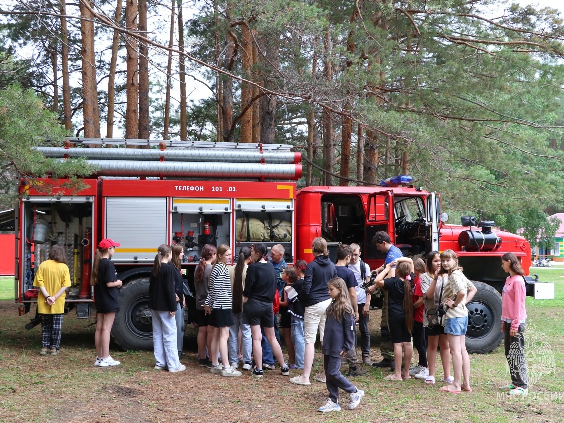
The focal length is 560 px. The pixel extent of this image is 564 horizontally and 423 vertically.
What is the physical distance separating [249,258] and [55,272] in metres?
2.79

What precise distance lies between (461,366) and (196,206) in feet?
14.9

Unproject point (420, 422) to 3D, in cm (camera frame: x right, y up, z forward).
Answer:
(135, -206, 547)

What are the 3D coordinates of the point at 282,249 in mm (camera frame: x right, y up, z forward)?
(7, -516, 7692)

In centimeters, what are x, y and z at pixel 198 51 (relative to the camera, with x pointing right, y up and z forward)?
(-244, 467, 1646)

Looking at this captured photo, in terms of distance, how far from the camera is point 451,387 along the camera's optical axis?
21.6 ft

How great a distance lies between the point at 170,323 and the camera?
7.61 metres

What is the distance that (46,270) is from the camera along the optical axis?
8099 millimetres

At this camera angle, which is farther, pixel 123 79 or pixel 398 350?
pixel 123 79

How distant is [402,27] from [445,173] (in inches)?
145

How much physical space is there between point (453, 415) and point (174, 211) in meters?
5.02

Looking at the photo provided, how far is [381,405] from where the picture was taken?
19.9 feet

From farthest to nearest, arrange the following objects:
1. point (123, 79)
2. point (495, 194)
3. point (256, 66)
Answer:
point (123, 79), point (495, 194), point (256, 66)

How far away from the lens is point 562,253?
50.6 metres

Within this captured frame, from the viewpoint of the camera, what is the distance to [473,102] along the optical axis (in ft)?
41.9

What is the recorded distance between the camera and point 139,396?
6.31 meters

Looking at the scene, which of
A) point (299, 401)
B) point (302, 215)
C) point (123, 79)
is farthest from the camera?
point (123, 79)

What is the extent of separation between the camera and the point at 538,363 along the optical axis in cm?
760

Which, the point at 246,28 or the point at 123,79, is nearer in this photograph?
the point at 246,28

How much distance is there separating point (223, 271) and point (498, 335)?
4711mm

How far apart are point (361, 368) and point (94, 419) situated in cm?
370

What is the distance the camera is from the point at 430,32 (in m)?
12.0
